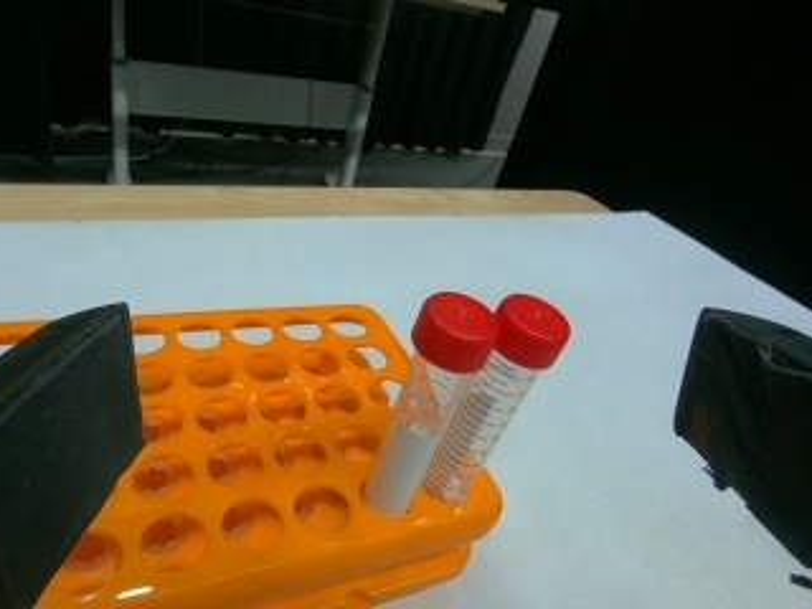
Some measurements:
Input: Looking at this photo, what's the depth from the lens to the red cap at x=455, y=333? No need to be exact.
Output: Roughly 5 inches.
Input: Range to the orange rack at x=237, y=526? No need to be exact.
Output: Roughly 7 inches.
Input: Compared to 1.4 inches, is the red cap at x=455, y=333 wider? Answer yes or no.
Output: No.
